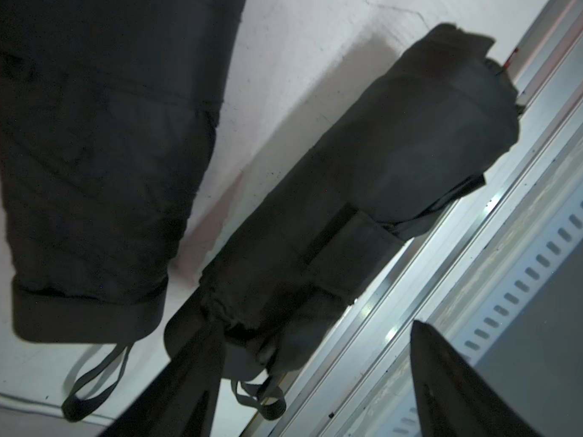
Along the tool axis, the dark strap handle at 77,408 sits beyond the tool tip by 1.8 centimeters.
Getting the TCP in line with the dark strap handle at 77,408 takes 12.2 centimeters to the left and 7.6 centimeters down.
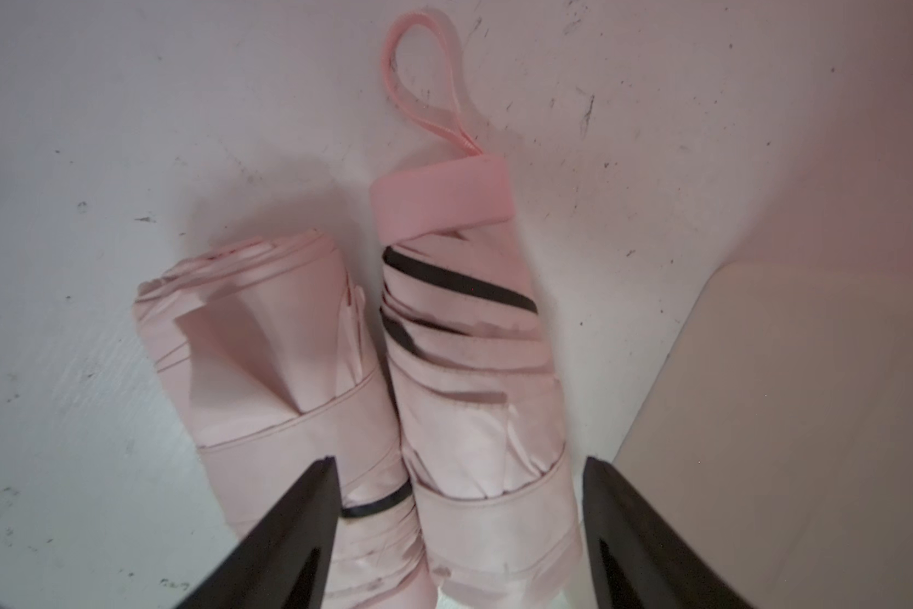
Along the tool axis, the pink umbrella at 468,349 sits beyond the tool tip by 4.0 centimeters.
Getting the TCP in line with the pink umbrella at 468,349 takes 0.4 centimeters to the right and 0.9 centimeters up.
